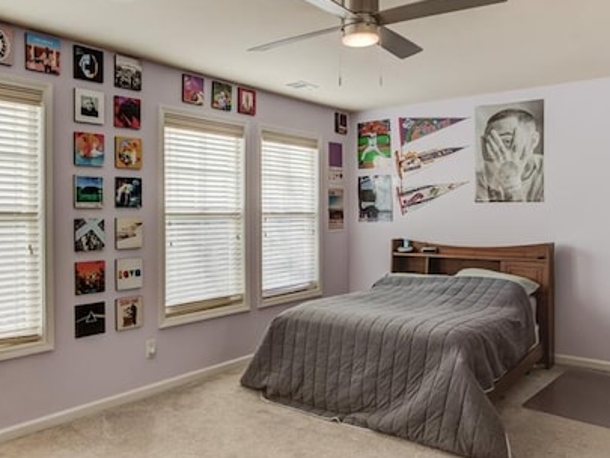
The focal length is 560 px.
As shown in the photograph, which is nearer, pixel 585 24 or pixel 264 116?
pixel 585 24

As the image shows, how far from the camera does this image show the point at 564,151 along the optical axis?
468cm

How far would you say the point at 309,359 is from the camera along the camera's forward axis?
3663 millimetres

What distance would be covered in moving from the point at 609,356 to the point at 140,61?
4.17 m

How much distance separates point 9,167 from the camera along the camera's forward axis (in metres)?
3.11

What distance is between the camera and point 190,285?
13.9 feet

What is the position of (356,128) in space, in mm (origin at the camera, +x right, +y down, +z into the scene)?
(526, -1039, 5841)

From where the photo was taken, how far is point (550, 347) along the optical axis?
4.60 m

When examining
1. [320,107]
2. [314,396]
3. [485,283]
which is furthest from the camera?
[320,107]

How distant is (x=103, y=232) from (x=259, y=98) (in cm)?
188

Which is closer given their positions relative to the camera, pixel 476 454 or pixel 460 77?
pixel 476 454

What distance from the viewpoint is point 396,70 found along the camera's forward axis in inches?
161

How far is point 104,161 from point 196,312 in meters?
1.34

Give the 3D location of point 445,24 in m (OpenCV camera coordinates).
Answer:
(0.78, -1.14, 3.15)

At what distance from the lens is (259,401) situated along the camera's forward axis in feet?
12.3

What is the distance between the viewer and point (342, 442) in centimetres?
313

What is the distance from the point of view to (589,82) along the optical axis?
4.54 meters

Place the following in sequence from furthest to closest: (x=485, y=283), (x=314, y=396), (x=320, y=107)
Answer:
(x=320, y=107) → (x=485, y=283) → (x=314, y=396)

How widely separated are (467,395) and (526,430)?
622 millimetres

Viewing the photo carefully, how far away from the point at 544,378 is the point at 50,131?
12.6 feet

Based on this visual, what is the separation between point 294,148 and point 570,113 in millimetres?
2313

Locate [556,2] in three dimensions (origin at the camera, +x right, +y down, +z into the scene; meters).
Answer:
(1.25, -1.13, 2.84)
